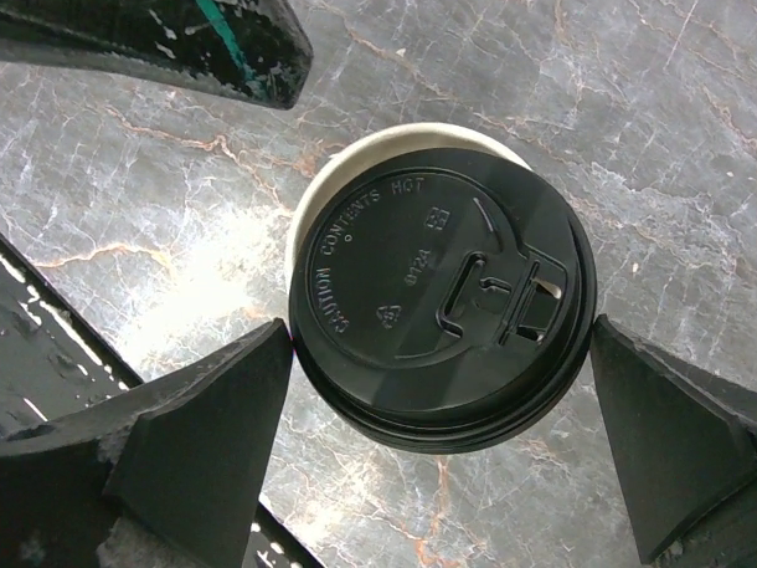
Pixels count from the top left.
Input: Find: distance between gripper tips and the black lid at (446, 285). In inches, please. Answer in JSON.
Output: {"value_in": 0.6}
